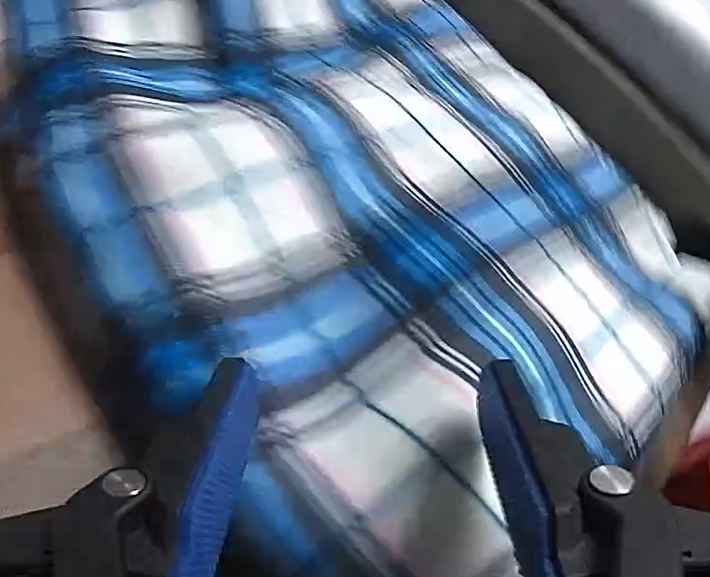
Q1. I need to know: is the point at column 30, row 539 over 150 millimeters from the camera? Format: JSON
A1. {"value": false}

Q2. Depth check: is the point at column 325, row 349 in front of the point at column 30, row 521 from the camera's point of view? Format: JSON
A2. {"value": false}

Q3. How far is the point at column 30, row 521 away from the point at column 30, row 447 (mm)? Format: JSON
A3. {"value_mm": 61}

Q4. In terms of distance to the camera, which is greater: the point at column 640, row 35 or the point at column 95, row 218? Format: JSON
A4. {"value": "point at column 640, row 35"}

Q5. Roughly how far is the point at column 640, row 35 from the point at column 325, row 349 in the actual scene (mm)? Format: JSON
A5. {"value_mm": 350}

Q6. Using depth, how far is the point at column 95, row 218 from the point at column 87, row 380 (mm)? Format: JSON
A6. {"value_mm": 44}

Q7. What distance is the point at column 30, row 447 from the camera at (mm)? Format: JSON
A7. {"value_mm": 125}

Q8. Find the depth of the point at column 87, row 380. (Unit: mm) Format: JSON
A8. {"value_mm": 142}

